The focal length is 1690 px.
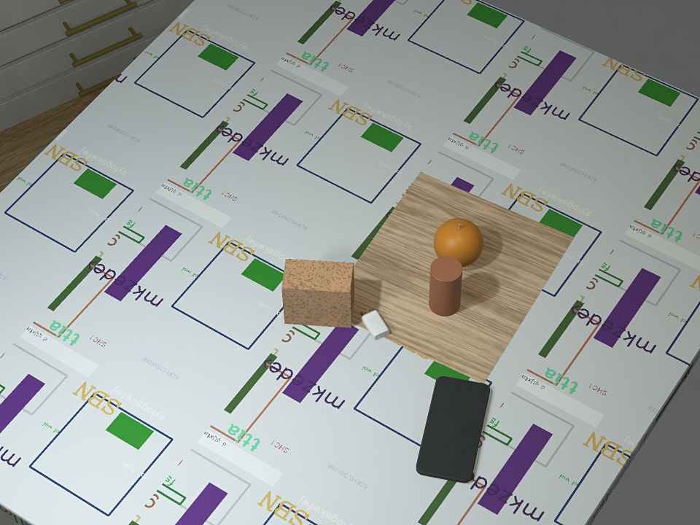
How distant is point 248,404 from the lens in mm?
2314

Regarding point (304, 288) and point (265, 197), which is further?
point (265, 197)

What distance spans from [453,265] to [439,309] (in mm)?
76

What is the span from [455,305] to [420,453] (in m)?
0.24

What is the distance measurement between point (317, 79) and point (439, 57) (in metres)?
0.20

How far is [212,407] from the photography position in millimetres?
2312

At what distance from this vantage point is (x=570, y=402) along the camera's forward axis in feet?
7.57

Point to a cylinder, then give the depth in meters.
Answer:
(445, 286), 2.338 meters

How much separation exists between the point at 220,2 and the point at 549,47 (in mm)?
544

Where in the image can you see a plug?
(374, 324)

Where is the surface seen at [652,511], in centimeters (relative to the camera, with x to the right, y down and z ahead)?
(55.1, 45.3, 307.3)

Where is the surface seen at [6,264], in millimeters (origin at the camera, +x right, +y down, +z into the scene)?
(-501, 3, 2465)

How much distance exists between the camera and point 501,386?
232.5 cm

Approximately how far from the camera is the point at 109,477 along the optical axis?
2249 mm

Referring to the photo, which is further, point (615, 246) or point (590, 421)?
point (615, 246)

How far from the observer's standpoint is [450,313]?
2392 millimetres

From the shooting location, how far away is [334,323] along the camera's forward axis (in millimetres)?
2381

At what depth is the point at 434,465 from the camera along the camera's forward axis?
2243mm
